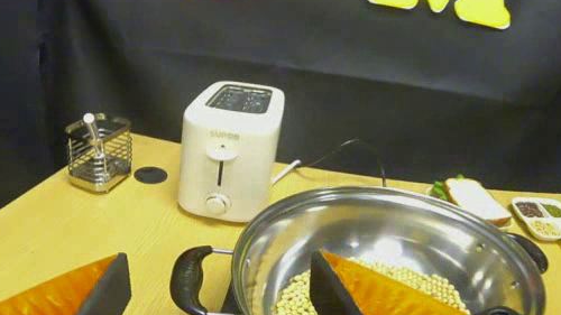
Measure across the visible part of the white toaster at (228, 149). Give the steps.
True span ≈ 11.3 cm
Edges: (180, 142), (273, 157)
Span in pixels = √((273 − 180)² + (157 − 142)²) = 94 px
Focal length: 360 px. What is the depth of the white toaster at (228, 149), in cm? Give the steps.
Distance from the camera = focal length × true span / span in pixels = 360 × 11.3 / 94 = 43.3 cm
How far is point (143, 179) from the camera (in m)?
0.525
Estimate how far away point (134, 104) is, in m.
0.750
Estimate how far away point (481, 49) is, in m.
0.619
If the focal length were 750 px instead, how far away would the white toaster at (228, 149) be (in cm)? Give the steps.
Distance from the camera = focal length × true span / span in pixels = 750 × 11.3 / 94 = 90.2 cm
